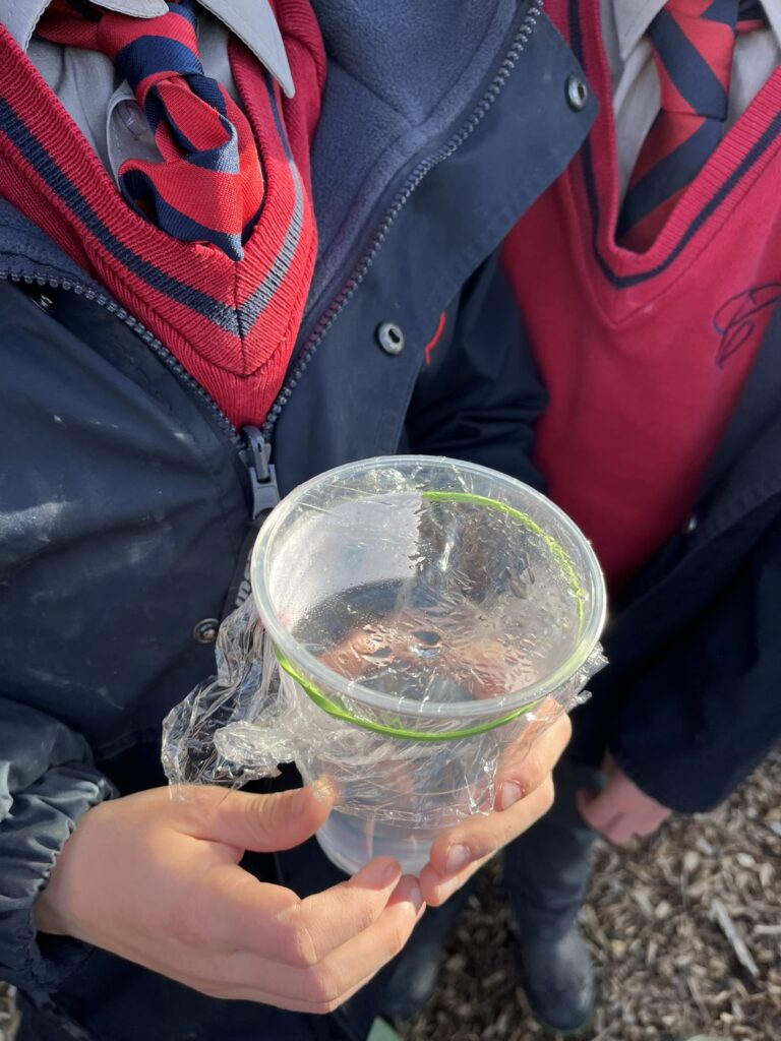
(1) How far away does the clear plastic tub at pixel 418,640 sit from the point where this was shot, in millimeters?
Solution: 472 mm
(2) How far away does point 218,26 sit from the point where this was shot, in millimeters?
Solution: 465 mm
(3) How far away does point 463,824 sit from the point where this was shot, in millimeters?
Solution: 451 mm
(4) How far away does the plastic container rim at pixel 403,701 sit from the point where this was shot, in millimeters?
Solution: 366 mm
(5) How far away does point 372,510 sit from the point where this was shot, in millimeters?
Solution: 444 mm
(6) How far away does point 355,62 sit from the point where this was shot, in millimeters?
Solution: 507 mm
